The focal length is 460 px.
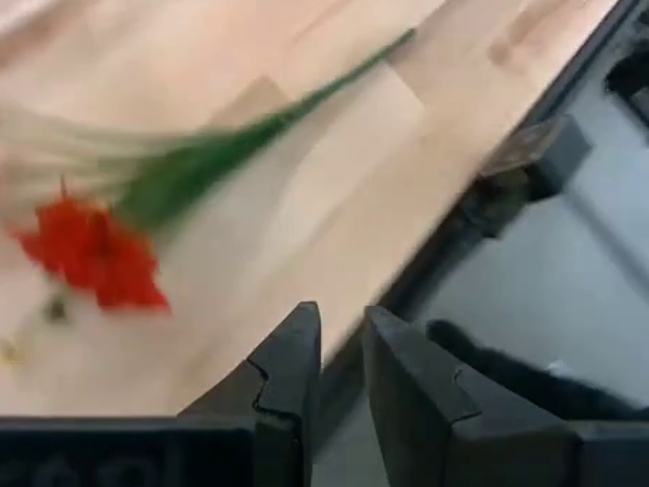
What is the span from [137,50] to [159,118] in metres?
0.04

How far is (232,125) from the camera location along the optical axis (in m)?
0.25

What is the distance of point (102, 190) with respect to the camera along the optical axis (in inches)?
8.56

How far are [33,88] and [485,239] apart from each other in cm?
24.5

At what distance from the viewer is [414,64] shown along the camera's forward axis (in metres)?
0.30

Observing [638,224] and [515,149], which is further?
[638,224]

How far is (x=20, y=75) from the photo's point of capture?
213 mm

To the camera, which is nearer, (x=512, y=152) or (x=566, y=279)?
(x=512, y=152)

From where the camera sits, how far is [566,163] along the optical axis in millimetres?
259

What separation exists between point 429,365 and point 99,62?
9.05 inches

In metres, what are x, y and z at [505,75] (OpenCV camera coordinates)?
(0.128, -0.119, 0.330)

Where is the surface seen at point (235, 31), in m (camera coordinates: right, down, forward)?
(-0.051, -0.120, 0.259)

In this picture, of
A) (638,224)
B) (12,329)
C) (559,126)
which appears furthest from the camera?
(638,224)

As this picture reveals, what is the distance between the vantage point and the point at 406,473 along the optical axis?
3.01 inches

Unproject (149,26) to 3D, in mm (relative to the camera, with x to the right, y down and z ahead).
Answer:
(-94, -116, 240)

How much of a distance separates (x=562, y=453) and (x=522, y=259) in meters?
1.51

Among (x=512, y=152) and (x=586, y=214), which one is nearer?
(x=512, y=152)

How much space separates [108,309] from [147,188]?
0.202 feet

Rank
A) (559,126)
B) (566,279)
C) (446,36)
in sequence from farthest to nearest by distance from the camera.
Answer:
(566,279) → (446,36) → (559,126)

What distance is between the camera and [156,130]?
0.23m

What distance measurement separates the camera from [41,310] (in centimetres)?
19.9

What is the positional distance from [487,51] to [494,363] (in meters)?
0.91

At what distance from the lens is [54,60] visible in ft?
0.72
